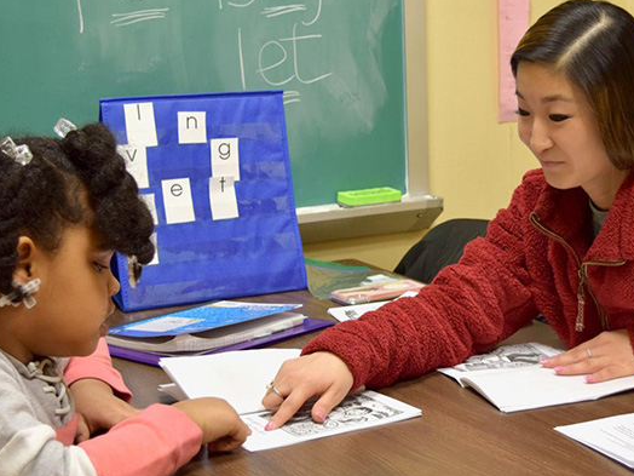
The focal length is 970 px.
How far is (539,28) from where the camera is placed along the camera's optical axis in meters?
1.44

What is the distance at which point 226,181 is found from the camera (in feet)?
6.71

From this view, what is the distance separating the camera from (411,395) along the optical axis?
1361mm

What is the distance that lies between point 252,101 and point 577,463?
1221 millimetres

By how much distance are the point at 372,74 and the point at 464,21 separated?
321 millimetres

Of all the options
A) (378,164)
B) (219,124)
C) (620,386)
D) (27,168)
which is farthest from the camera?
(378,164)

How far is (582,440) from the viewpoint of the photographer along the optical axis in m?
1.14

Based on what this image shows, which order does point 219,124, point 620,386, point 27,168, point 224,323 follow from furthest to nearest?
point 219,124 > point 224,323 > point 620,386 > point 27,168

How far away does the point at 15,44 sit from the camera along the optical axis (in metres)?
2.18

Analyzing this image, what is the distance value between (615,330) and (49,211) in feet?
2.89

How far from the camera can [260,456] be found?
1.15 meters

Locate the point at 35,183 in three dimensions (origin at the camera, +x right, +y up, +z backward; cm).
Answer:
(-30, 6, -103)

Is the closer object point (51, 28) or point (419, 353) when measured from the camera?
point (419, 353)

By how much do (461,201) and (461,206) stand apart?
0.01m

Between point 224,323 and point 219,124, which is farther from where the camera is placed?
point 219,124

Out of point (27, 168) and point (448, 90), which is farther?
point (448, 90)

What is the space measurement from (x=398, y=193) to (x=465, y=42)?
0.47 metres

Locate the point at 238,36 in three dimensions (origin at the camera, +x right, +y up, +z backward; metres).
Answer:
(-0.19, 0.49, -2.39)

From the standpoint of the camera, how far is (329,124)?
2.54 metres

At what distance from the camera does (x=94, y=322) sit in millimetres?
1101

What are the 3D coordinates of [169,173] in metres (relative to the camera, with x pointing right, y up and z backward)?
(-0.30, 0.13, -2.00)

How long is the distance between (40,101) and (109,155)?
1206mm

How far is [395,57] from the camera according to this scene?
260cm
